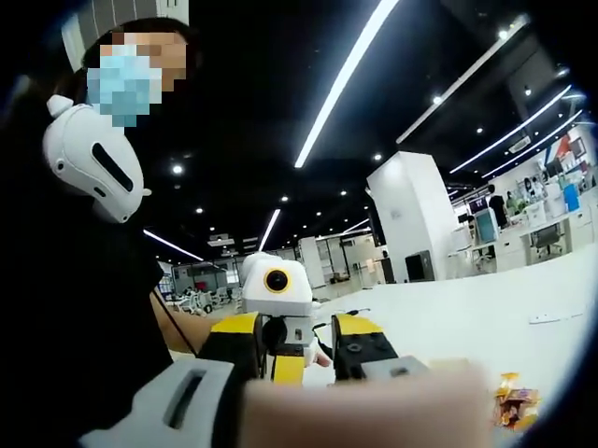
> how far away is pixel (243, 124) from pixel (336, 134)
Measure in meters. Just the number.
1.32
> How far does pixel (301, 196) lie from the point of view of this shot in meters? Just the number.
4.23
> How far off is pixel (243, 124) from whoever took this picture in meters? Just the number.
2.18
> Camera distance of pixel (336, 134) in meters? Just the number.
2.59
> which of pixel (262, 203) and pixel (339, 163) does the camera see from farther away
pixel (262, 203)
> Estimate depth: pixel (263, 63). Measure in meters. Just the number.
1.42
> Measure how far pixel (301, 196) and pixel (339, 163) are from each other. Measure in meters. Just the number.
1.22
